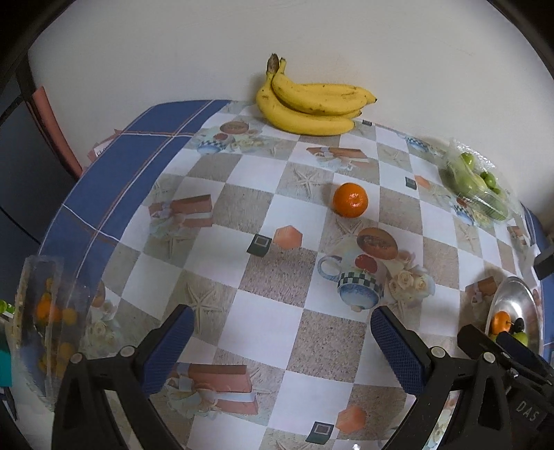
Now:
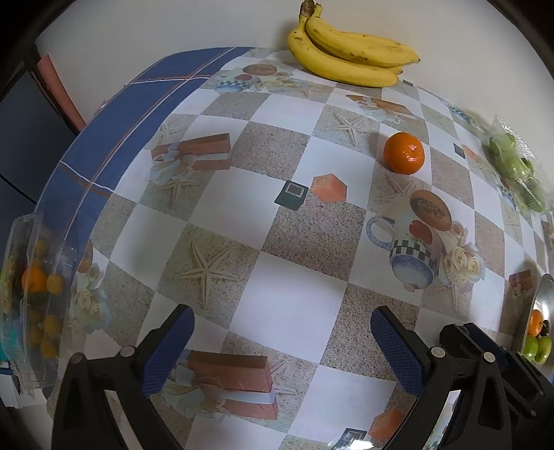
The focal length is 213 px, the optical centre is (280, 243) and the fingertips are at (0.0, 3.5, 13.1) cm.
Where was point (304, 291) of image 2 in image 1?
[271, 317]
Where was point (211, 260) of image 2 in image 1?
[202, 296]
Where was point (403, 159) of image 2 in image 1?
[348, 206]
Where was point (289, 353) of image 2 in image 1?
[263, 362]
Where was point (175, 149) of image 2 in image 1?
[168, 207]
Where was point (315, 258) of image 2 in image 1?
[277, 291]
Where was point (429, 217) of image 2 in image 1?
[375, 250]
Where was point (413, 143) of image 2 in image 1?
[356, 191]
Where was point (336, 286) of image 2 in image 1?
[295, 311]
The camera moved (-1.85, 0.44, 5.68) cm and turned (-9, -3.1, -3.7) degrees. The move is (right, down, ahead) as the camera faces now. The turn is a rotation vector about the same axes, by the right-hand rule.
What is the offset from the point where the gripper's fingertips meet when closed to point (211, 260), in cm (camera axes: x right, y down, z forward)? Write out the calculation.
Match in image 1: (202, 296)
Lens distortion: small
Corrected for the turn = (202, 296) rotated by (9, 3.1, 3.7) degrees = (214, 256)
Parallax in y = 256 − 260 = -4 px, too small to triangulate
Depth by eye ≈ 15.2 cm
Right of the camera ≈ -5.2 cm
Down from the camera ≈ 1.2 cm
From the fingertips = (right, down, depth) − fingertips = (-5.2, 1.2, 15.2) − (0.0, 3.5, 13.1) = (-5.2, -2.3, 2.1) cm
Is that point where the fingertips would close? no
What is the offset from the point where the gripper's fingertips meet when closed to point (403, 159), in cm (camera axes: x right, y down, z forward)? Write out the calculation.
Match in image 1: (348, 206)
Lens distortion: too large to triangulate
Depth by eye ≈ 15.2 cm
Right of the camera ≈ 10.6 cm
Down from the camera ≈ -7.3 cm
From the fingertips = (right, down, depth) − fingertips = (10.6, -7.3, 15.2) − (0.0, 3.5, 13.1) = (10.6, -10.8, 2.1) cm
Is that point where the fingertips would close? no
